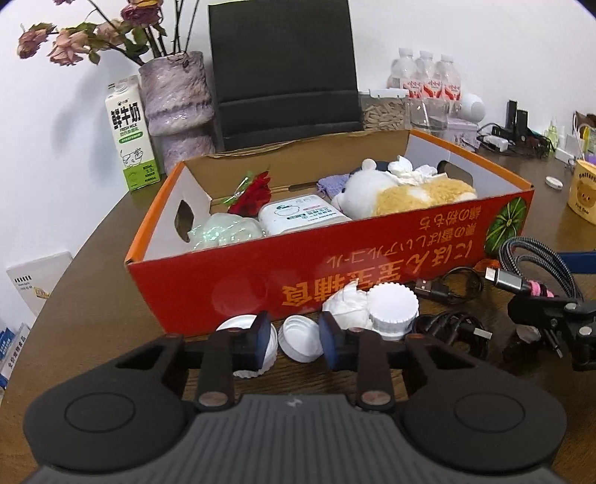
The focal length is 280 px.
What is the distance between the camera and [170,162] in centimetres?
48.3

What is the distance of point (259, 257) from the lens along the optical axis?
0.15 meters

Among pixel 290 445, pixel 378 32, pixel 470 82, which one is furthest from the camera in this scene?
pixel 470 82

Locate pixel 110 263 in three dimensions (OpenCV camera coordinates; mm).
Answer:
(-223, 17, 281)

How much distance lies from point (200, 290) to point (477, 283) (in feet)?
0.68

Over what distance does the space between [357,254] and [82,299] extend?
28.0 centimetres

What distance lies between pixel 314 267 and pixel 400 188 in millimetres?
103

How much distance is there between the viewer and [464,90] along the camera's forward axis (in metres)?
0.56

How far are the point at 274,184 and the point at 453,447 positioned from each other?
36.1cm

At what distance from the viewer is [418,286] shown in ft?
0.62

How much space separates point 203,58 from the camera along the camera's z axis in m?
0.41

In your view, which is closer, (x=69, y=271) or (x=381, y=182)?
(x=381, y=182)

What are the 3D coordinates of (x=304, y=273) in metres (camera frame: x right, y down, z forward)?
(0.005, 0.015, 0.167)

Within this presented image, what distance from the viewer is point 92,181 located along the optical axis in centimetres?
56.1

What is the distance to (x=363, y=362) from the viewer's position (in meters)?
0.08

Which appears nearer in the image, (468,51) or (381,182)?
(381,182)

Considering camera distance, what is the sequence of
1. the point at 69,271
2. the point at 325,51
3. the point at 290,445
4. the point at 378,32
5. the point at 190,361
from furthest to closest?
1. the point at 378,32
2. the point at 325,51
3. the point at 69,271
4. the point at 190,361
5. the point at 290,445

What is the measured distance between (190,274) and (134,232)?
255mm

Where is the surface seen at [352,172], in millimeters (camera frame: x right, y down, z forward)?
(73, -98, 344)

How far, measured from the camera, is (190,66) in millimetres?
390

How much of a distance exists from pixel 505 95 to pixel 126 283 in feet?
3.29

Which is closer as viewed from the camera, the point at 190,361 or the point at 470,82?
the point at 190,361

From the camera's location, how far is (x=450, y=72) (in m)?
0.50
